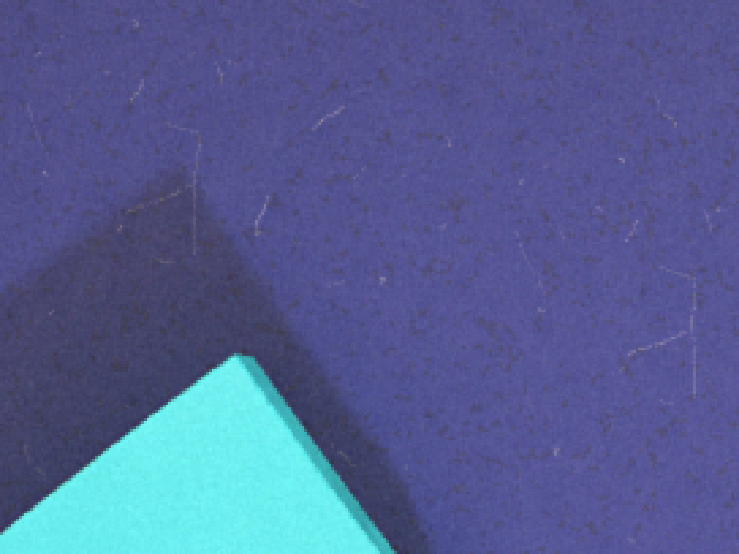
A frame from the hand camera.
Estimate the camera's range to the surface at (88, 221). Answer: 11.4 inches
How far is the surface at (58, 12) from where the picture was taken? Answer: 11.7 inches
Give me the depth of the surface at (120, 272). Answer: 11.4 inches
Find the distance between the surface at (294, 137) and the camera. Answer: 11.6 inches
